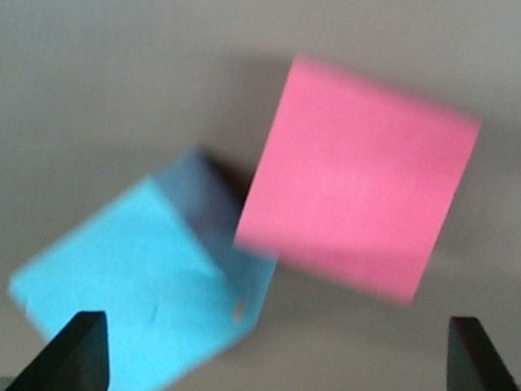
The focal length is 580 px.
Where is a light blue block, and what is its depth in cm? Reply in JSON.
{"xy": [153, 261], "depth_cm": 18.4}
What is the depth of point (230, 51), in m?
0.23
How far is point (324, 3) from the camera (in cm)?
22.6
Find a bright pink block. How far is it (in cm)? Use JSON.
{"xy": [364, 160], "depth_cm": 17.3}
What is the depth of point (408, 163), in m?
0.17
